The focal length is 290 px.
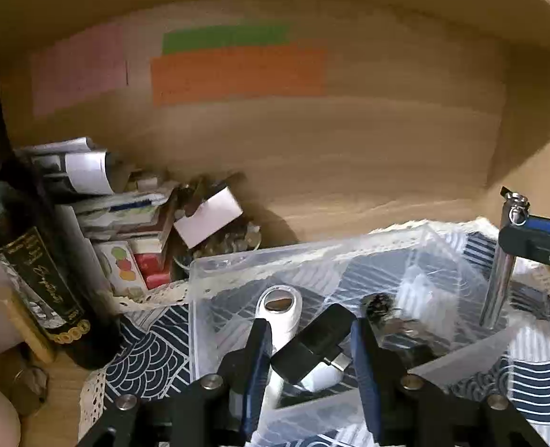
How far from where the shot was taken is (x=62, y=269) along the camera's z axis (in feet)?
0.646

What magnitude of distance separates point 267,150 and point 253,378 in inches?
12.15

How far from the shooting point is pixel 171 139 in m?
0.327

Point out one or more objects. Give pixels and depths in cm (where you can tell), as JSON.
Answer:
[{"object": "dark wine bottle", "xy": [23, 232]}, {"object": "clear plastic bin", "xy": [227, 265]}, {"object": "black block", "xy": [313, 346], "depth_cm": 11.6}]

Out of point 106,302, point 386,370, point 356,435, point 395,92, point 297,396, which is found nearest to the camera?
point 386,370

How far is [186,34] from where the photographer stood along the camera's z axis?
10.52 inches

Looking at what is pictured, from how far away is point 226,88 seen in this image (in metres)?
0.309

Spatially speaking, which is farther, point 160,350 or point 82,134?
point 82,134

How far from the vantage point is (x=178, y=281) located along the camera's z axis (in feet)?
0.983

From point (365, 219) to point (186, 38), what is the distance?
1.157 ft

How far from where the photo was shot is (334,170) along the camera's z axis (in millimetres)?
380

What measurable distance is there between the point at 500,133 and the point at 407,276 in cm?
31.4

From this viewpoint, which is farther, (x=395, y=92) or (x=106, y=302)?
(x=395, y=92)

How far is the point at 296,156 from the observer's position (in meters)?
0.363

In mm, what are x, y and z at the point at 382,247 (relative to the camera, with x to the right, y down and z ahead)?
(127, 27, 326)

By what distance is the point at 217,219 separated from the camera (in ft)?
1.008

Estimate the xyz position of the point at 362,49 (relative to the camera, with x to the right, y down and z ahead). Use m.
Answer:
(0.099, -0.218, 0.301)

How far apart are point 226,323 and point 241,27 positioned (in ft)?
1.056
